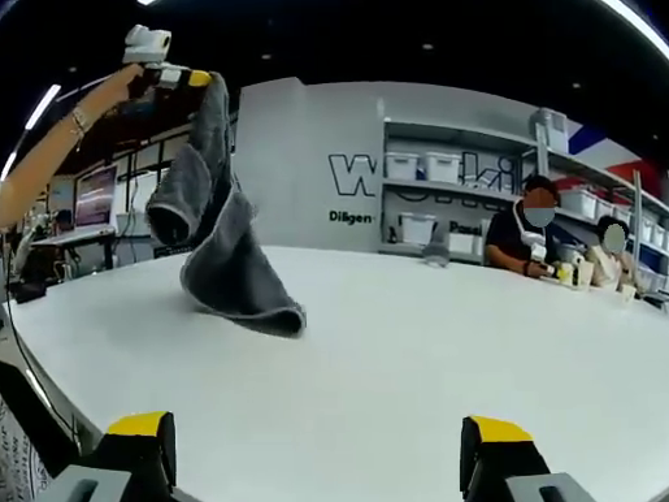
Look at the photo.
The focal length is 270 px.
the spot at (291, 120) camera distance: 9.2 ft
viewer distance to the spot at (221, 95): 1.2 ft
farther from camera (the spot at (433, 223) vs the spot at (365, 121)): the spot at (365, 121)
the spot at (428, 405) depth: 0.6 ft
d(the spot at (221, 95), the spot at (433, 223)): 7.3 ft
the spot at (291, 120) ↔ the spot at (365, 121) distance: 2.7 ft
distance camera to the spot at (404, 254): 7.7 ft
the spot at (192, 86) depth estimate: 1.2 ft
